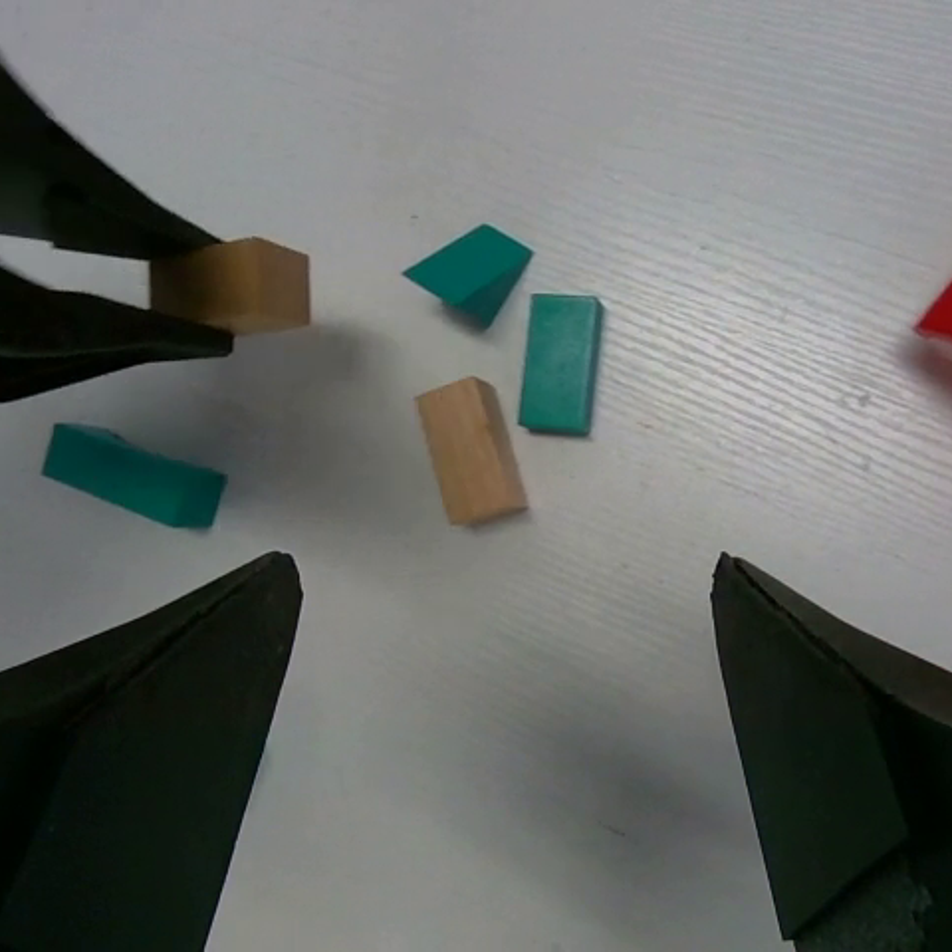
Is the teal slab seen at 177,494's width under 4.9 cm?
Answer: Yes
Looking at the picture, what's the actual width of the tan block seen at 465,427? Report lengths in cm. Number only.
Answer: 2.8
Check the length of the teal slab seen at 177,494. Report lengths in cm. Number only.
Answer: 7.9
